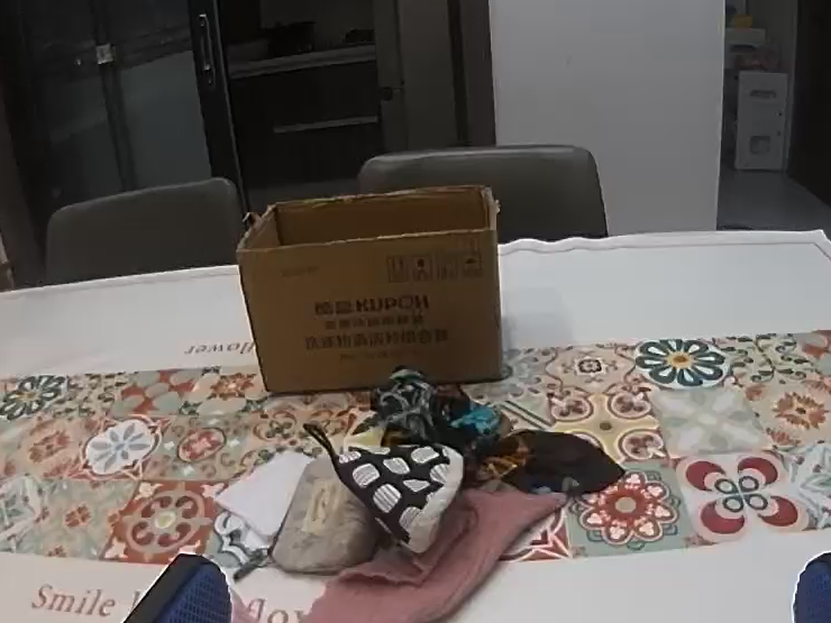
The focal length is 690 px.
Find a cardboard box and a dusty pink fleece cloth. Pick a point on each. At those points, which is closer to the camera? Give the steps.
Cardboard box: at (354, 285), depth ≈ 60.0 cm
Dusty pink fleece cloth: at (366, 614), depth ≈ 42.3 cm
Depths: 42.3 < 60.0
Closer: dusty pink fleece cloth
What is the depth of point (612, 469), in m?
0.536
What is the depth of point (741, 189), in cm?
355.2
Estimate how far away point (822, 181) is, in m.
3.342
